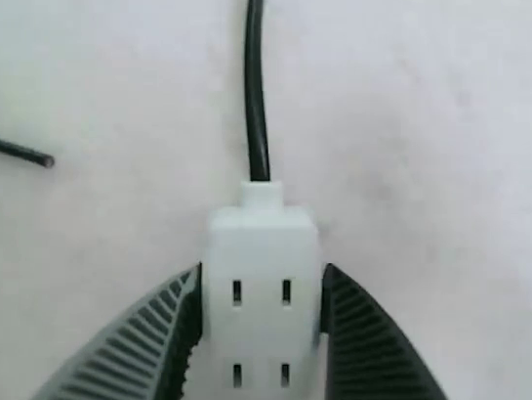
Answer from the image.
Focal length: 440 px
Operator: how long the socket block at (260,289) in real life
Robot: Roughly 5.2 cm.
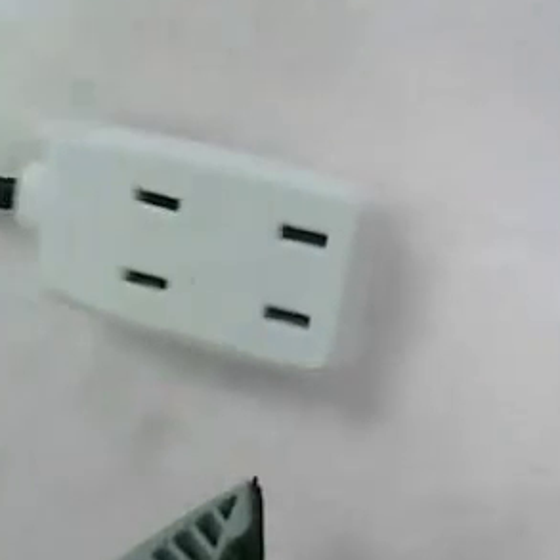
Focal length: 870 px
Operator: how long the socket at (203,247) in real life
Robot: Roughly 5.0 cm.
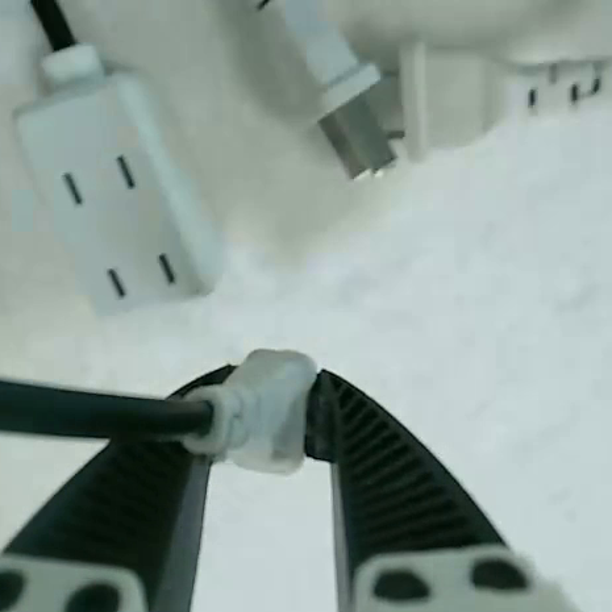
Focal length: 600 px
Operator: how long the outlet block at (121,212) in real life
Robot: Roughly 5.7 cm.
